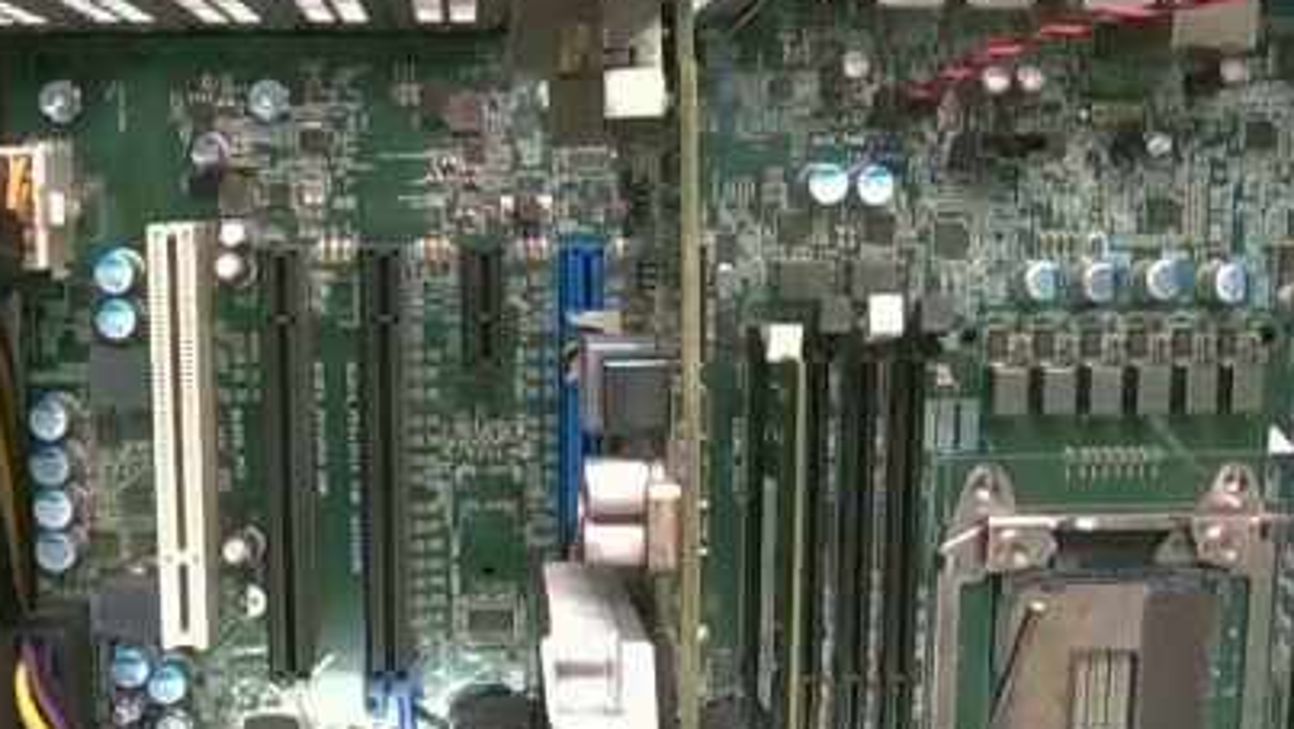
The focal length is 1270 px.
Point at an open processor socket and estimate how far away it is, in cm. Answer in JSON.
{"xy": [1099, 676], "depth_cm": 27.7}
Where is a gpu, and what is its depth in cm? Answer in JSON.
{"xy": [605, 692], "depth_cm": 13.0}
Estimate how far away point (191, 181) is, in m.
0.257
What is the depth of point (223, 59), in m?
0.255
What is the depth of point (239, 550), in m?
0.255
